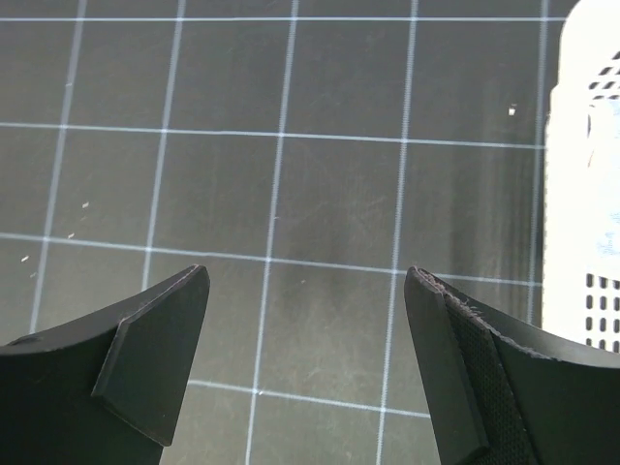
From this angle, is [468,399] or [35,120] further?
[35,120]

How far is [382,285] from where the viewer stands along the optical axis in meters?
0.305

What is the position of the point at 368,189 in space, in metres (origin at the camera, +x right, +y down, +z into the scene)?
(0.047, -0.035, 0.314)

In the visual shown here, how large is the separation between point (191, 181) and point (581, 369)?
1.058ft

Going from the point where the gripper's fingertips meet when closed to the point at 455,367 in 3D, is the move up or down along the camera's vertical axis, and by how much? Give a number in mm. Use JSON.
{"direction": "down", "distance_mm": 18}

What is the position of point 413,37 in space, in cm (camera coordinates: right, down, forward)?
(8.7, -16.6, 32.1)

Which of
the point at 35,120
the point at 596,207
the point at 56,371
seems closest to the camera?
the point at 56,371

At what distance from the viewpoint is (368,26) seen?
327 millimetres

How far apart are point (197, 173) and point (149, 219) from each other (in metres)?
0.059

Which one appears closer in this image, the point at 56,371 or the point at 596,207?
the point at 56,371

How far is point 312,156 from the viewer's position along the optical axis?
323 millimetres

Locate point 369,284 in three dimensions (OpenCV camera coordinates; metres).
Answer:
(0.047, 0.042, 0.307)

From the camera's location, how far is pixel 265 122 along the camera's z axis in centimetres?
33.1

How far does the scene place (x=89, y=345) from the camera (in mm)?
71

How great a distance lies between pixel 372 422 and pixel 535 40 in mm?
336

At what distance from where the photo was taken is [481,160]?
0.997ft

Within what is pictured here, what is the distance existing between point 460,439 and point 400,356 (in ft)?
0.691

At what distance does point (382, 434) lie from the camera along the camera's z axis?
0.968 ft

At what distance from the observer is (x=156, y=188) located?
13.36 inches

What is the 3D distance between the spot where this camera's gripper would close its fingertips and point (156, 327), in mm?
63

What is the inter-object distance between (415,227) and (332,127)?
0.109 m

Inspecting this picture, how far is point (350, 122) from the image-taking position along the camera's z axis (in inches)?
12.64

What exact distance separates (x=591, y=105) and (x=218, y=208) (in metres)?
0.302

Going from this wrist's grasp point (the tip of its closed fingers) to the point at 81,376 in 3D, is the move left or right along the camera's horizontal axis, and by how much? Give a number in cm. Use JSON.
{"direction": "left", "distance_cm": 3.9}

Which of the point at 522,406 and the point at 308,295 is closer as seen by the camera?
the point at 522,406

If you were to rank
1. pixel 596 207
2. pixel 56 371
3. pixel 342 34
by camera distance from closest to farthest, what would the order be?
pixel 56 371 < pixel 596 207 < pixel 342 34

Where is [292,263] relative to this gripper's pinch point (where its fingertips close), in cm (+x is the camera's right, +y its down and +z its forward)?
(-1.3, 0.9, 16.7)
